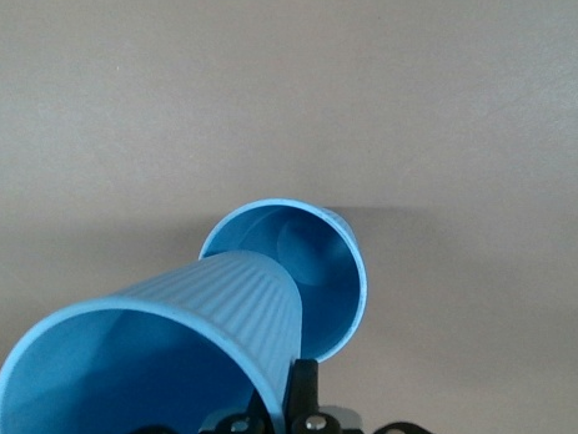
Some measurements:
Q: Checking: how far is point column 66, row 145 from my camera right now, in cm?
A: Roughly 37.0 centimetres
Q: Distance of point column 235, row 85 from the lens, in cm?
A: Roughly 33.4 centimetres
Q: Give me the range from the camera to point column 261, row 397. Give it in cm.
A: Roughly 12.7 centimetres
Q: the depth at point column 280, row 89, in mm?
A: Roughly 327 millimetres
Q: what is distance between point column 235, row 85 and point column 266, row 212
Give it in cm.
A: Roughly 10.1 centimetres
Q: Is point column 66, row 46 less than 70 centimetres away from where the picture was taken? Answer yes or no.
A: Yes
